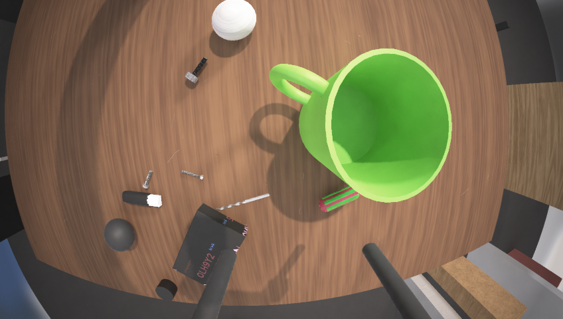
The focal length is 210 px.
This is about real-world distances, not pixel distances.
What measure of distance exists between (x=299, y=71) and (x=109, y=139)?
0.789 ft

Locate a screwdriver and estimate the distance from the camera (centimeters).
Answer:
(338,199), 20.9 centimeters

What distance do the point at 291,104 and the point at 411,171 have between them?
128mm

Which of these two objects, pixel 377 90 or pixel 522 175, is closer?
pixel 377 90

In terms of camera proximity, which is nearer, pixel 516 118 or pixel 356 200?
pixel 356 200

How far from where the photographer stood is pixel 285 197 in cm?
22.2

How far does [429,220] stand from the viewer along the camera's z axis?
9.34 inches

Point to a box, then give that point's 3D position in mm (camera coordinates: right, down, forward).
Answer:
(208,242), at (-77, 88, 204)

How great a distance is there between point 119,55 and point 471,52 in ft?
1.58

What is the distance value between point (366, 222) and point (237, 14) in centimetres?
25.5

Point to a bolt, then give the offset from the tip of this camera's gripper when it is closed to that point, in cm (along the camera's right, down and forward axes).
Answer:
(193, 175), offset (-10.4, -4.1, 9.1)

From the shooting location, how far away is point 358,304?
1288 mm

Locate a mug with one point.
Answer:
(374, 121)

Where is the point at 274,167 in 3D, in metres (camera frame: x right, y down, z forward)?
(-0.007, 0.008, 0.216)

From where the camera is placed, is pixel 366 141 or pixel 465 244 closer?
pixel 366 141

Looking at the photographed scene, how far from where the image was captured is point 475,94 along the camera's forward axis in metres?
0.21

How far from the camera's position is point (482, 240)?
0.26 metres

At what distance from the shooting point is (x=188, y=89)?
7.86 inches

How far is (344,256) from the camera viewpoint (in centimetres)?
23.8

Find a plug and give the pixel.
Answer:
(141, 199)

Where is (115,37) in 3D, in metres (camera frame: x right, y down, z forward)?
(-0.212, -0.155, 0.182)

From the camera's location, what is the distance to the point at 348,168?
7.59 inches
